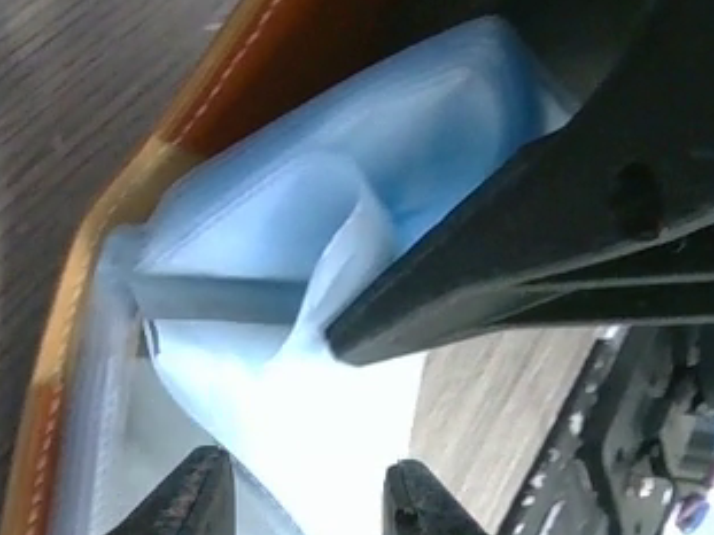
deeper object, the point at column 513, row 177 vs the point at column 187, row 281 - The point at column 187, row 281
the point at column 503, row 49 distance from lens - 12.4 cm
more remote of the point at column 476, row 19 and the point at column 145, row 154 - The point at column 145, row 154
